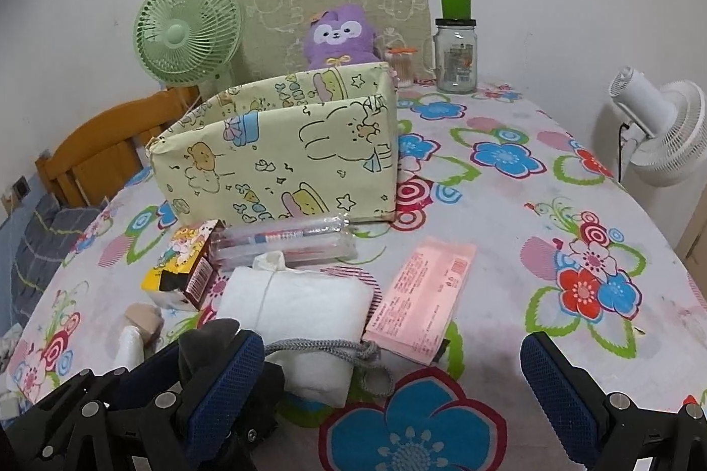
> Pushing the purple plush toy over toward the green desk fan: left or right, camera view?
Left.
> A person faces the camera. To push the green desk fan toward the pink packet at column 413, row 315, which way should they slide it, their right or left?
Left.
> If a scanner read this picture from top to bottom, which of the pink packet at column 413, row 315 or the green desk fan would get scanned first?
The green desk fan.
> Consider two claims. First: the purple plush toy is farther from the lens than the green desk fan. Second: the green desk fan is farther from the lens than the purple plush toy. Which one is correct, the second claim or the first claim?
The first claim.
